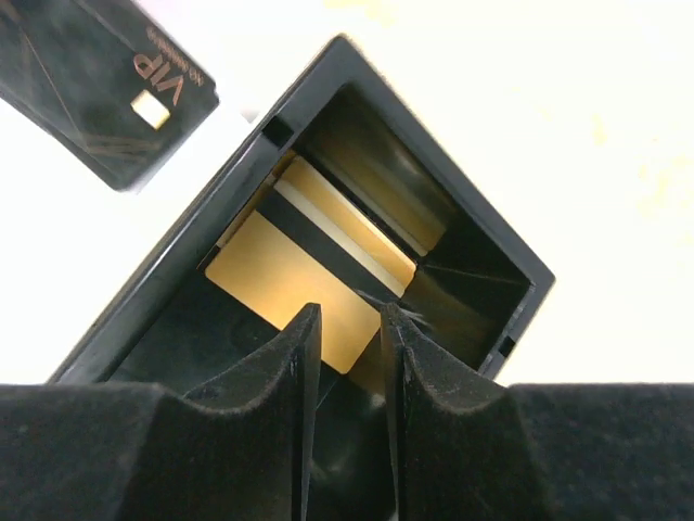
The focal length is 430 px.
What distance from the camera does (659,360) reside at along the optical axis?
341 millimetres

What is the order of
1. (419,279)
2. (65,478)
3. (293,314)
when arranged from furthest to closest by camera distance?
(419,279) > (293,314) > (65,478)

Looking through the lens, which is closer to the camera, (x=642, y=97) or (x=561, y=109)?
(x=561, y=109)

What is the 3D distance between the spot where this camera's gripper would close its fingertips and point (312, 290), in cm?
5.3

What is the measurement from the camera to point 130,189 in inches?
6.45

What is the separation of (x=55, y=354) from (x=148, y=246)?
2.06 inches

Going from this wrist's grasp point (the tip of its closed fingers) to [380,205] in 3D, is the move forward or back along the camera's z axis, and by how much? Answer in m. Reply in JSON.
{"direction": "forward", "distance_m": 0.042}

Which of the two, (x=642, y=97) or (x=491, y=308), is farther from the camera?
(x=642, y=97)

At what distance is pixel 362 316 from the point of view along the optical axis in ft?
0.696

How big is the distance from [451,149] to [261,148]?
0.147m

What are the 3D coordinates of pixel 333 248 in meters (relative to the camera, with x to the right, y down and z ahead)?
(-0.010, -0.009, 0.202)

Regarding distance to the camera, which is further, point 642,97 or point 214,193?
point 642,97

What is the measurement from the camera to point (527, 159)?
0.835ft

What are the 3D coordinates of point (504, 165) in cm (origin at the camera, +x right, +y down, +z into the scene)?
(8.8, -5.9, 24.7)

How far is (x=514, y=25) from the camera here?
23.8cm

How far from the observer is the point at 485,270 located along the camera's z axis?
18.0cm

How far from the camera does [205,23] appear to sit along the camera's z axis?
0.547 ft

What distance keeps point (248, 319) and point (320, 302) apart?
0.111 ft

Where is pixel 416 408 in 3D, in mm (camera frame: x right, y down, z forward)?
(10, 23, 68)

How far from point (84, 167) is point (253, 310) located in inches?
3.36

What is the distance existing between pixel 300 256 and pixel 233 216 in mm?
87

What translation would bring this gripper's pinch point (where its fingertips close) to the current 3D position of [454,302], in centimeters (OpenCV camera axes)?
(4.6, 0.0, 4.0)

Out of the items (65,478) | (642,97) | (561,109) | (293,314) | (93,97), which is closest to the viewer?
(65,478)

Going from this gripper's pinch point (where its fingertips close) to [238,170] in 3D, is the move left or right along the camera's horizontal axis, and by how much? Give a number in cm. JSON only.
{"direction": "left", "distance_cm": 2.8}

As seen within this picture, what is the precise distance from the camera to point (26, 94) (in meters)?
0.144

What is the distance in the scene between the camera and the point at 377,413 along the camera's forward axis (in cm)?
19.4
